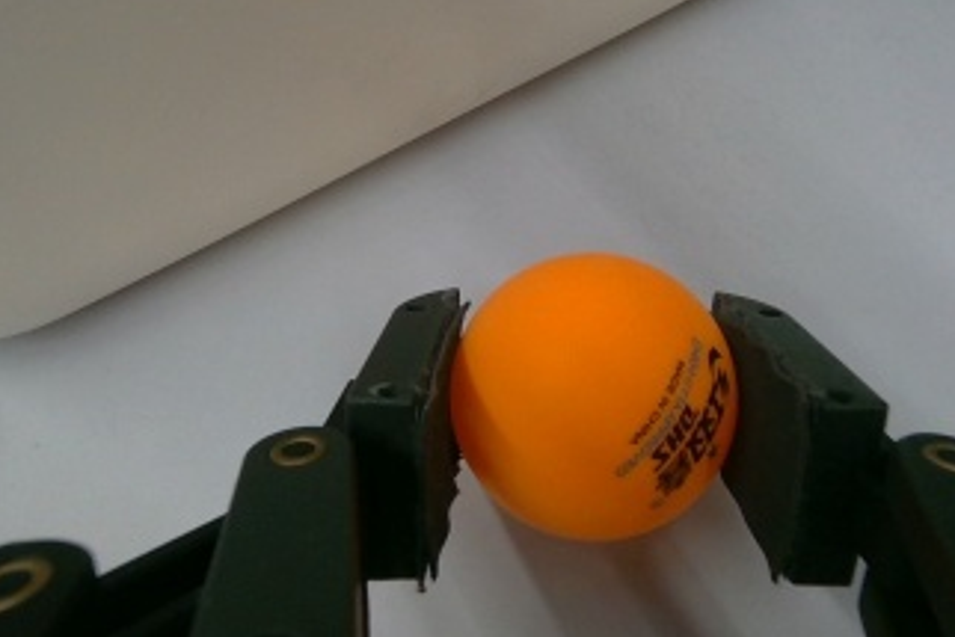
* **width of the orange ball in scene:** 33 millimetres
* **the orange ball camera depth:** 65 millimetres
